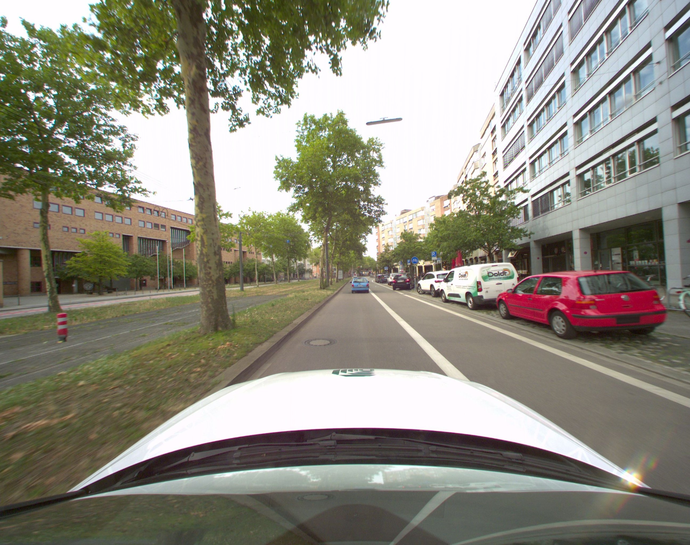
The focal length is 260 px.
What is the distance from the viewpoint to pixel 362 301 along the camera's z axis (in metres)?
15.0

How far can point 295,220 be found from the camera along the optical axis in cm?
6216

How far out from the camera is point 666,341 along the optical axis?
4.91 metres

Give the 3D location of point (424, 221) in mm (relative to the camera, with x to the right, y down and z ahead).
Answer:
(22143, -14605, 76888)

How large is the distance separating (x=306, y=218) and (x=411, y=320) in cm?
2050

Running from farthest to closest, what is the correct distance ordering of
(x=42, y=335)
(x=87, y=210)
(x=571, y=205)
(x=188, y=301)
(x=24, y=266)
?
(x=87, y=210) > (x=24, y=266) > (x=188, y=301) > (x=571, y=205) > (x=42, y=335)

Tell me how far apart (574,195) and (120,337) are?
2401 centimetres

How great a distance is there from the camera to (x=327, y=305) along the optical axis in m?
13.1

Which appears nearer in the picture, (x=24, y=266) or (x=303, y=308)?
(x=303, y=308)

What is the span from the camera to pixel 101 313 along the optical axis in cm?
1319

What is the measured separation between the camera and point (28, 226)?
139ft

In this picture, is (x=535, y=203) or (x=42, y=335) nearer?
(x=42, y=335)

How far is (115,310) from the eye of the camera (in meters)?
14.3

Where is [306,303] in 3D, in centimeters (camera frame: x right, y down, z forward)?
(-213, 155, 1261)

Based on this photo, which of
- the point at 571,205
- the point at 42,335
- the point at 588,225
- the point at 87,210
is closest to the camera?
the point at 42,335

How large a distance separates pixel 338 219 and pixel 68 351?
1094 inches

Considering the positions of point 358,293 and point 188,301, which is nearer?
point 188,301

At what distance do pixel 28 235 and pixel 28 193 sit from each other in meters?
48.7

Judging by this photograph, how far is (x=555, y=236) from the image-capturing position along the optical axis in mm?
20287

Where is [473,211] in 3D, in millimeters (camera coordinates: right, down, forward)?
(11498, -5489, 24010)

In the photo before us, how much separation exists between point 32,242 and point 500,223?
67978 millimetres

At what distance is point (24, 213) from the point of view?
4188 centimetres

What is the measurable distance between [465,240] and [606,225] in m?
8.39
